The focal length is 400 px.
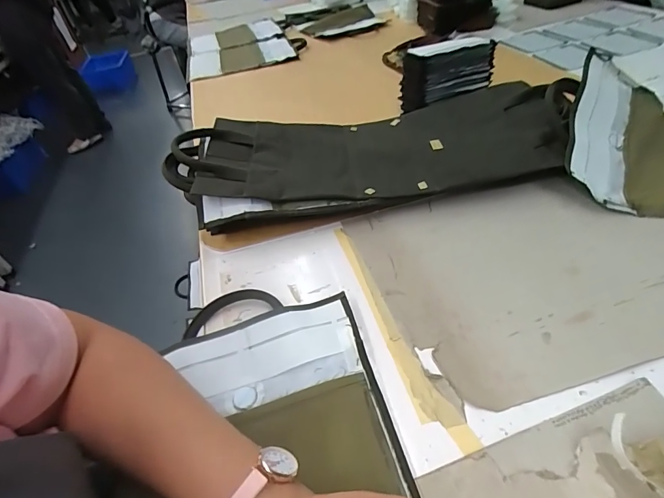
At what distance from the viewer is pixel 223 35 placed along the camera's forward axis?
1.382 metres

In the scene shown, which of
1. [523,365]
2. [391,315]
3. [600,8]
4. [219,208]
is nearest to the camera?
[523,365]

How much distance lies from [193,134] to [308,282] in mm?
316

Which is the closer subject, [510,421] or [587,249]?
[510,421]

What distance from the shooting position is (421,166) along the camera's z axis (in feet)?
1.913

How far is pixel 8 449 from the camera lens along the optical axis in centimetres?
20.4

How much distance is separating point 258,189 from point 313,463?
1.080ft

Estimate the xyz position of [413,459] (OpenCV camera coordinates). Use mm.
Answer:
(64, 165, 307)

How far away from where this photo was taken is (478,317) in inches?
15.77

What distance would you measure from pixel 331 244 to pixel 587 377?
1.014 ft

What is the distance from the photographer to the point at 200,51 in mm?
1373

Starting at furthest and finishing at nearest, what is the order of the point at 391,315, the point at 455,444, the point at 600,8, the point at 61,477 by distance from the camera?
1. the point at 600,8
2. the point at 391,315
3. the point at 455,444
4. the point at 61,477

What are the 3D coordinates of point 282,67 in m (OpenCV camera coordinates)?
(-0.136, -0.500, 1.102)

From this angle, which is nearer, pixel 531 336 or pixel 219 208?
pixel 531 336

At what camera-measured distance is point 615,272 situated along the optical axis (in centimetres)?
41.9

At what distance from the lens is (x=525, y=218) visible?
0.501 m

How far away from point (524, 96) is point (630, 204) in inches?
8.99

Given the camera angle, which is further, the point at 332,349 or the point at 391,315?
the point at 391,315

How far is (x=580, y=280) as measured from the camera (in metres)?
0.417

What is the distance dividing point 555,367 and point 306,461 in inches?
9.19

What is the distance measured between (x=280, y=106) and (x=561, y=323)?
3.140ft

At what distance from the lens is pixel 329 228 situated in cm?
53.9

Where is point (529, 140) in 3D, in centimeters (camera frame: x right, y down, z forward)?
(28.2, -15.5, 54.8)
